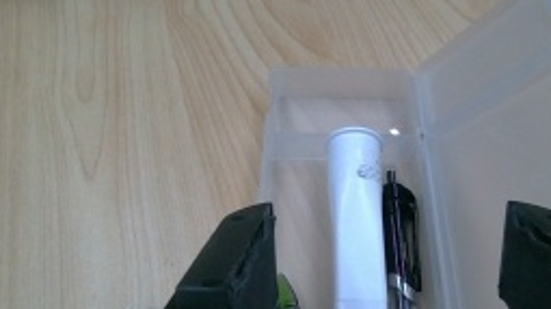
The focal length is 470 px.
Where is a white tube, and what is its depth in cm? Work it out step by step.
Pixel: (355, 143)
Edges: (333, 234), (380, 232)
Apparent size = √((380 − 333)² + (234 − 232)²) = 47 px
Actual size ≈ 1.9 cm
Depth = focal length × actual size / apparent size = 470 × 1.9 / 47 = 19.0 cm
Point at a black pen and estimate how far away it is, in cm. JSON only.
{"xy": [398, 202], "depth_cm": 20.6}
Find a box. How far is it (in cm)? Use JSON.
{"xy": [489, 122], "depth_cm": 20.5}
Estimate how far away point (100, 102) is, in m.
0.239
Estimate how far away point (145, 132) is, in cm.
23.1
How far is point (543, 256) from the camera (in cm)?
8.3
